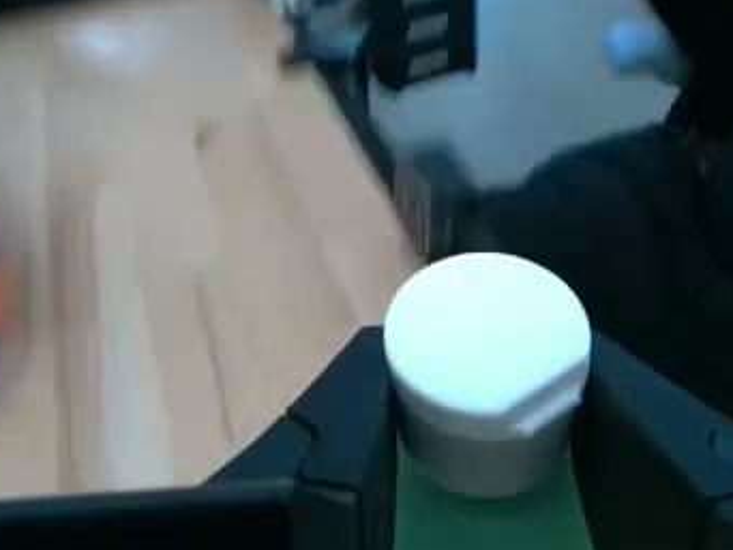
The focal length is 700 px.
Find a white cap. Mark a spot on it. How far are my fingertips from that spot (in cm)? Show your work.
Where the fingertips would meet: at (483, 354), depth ≈ 11.0 cm
White cap: at (487, 324), depth ≈ 9.2 cm
Ahead = object depth - fingertip depth = 9.2 - 11.0 = -1.8 cm
Right of the fingertips ≈ -0.1 cm
Down from the fingertips ≈ -0.7 cm
Total distance = sqrt(ahead^2 + right^2 + down^2) = sqrt((-1.8)^2 + (-0.1)^2 + (-0.7)^2) = 1.9 cm
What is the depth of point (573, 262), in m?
0.63
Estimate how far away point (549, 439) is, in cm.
8.8
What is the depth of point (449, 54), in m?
0.77
